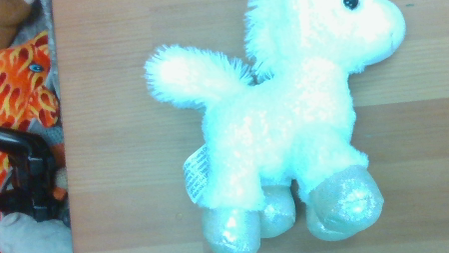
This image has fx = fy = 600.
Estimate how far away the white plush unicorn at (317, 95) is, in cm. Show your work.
True size ≈ 16.1 cm
Edge pixels: (207, 176), (405, 32)
Apparent size = sqrt((405 - 207)^2 + (176 - 32)^2) = 245 px
Distance = focal length * true size / apparent size = 600 * 16.1 / 245 = 39.4 cm
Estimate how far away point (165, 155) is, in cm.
43.9
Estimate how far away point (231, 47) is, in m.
0.441
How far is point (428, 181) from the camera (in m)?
0.435
